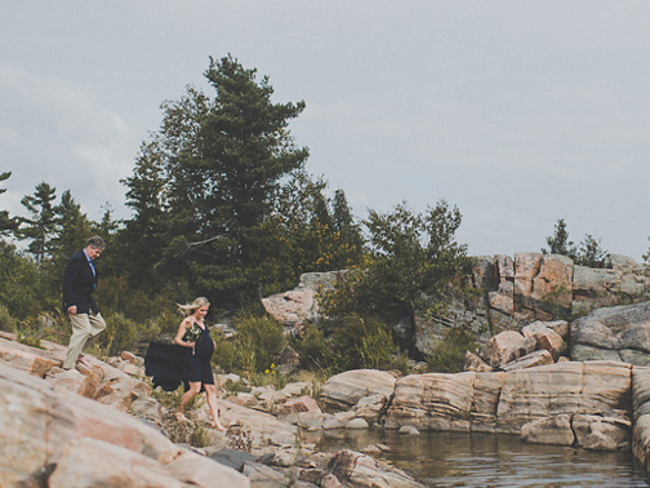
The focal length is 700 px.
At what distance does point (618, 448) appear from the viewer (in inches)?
485

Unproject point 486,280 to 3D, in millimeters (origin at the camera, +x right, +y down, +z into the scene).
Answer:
(5575, 1265, 23907)

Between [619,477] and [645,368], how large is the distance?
5267 millimetres

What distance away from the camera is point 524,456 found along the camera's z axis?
1189cm

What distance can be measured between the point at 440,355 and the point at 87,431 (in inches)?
672

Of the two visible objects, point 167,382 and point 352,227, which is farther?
point 352,227

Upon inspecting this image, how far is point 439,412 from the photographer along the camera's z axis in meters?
15.6

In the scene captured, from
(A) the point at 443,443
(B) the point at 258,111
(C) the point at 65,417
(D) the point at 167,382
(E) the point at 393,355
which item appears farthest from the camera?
(B) the point at 258,111

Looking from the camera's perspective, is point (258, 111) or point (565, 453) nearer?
point (565, 453)

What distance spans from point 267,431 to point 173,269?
2214cm

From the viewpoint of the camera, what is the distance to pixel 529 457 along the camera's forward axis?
11.7 meters

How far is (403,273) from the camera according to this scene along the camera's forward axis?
23.8 meters

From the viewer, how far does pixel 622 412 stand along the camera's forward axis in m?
13.5

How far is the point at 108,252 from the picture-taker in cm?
3532

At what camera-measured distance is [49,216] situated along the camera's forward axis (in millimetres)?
67780

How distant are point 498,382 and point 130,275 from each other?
2305cm

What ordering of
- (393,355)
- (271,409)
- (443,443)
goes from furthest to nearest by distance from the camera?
(393,355) > (271,409) > (443,443)

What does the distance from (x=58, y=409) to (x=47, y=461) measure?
1.03 feet

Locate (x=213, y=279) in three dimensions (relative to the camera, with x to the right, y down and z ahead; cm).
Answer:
(-501, 159, 3133)

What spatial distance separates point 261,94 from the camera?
113 feet

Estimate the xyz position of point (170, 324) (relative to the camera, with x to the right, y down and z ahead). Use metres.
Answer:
(-5.68, 2.97, 25.68)

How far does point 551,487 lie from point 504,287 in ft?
47.6

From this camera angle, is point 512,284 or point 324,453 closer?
point 324,453
